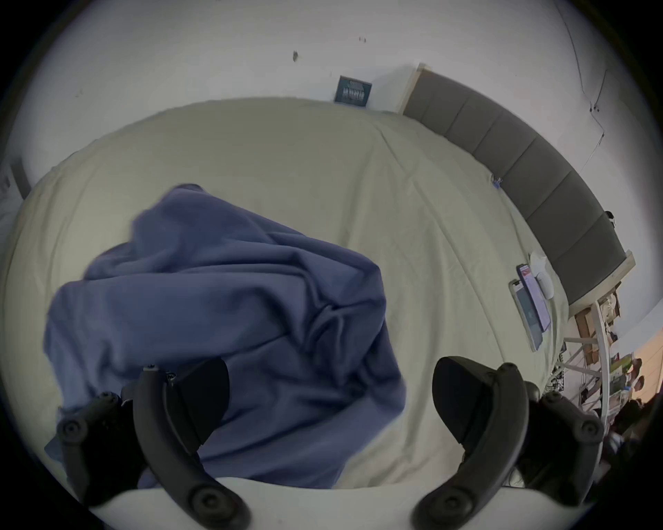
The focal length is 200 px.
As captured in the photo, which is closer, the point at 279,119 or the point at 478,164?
the point at 279,119

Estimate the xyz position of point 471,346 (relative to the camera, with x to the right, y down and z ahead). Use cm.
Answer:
(17.3, 10.0, 18.9)

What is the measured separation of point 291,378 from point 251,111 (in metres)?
0.534

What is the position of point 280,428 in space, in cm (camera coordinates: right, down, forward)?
(-3.4, 10.9, 9.9)

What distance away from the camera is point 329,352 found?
0.428 feet

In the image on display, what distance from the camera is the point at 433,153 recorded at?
0.475 meters

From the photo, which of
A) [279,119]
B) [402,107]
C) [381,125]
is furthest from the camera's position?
[402,107]

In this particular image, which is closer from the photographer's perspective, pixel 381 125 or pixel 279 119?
pixel 279 119

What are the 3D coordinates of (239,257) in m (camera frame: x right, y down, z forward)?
(-0.071, -0.006, 0.141)

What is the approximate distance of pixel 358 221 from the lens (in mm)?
231

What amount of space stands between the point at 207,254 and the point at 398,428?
22.0cm

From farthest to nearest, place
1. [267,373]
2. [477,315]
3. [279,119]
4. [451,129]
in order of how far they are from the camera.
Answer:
1. [451,129]
2. [279,119]
3. [477,315]
4. [267,373]

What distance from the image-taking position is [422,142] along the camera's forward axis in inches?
20.00

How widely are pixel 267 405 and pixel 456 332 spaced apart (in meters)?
0.210

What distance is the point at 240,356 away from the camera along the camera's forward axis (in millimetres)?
118

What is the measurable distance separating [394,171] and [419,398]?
354mm

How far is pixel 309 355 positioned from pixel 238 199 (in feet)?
0.590

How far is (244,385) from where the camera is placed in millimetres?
109

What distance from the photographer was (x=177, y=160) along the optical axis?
20.8 centimetres

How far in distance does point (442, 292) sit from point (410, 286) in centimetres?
5.3

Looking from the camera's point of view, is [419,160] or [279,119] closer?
[279,119]

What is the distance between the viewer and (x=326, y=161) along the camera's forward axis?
28.4 cm

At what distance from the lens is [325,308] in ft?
0.461
